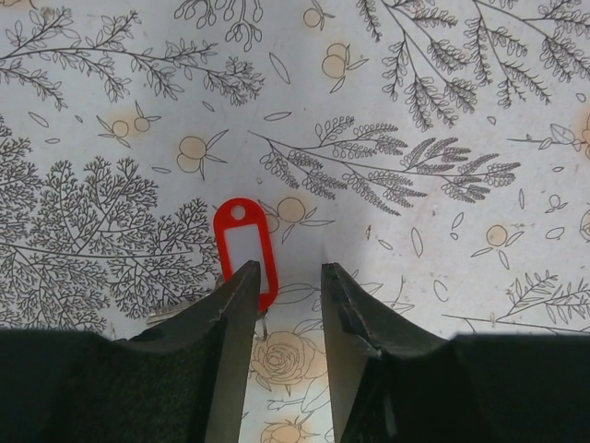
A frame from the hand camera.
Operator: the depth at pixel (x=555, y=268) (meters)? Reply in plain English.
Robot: Estimated at 0.156 meters.
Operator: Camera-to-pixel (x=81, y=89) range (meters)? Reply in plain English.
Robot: The depth is 0.143 meters.
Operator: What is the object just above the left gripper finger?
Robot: It is a red-edged tag with a pale middle and a hole at its top end.
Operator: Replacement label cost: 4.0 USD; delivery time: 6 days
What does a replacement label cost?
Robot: 4.0 USD
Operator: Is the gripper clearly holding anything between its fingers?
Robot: No, nothing is clearly gripped.
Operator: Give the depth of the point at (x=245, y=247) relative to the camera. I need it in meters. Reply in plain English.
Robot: Roughly 0.152 meters from the viewpoint.
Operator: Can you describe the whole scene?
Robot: Two dark gripper fingers reach in from the bottom of the view over a pale surface printed with leafy branches and round flowers. A red-edged tag with a pale middle and a hole at one end lies near the fingers, with a thin metal piece beside it.
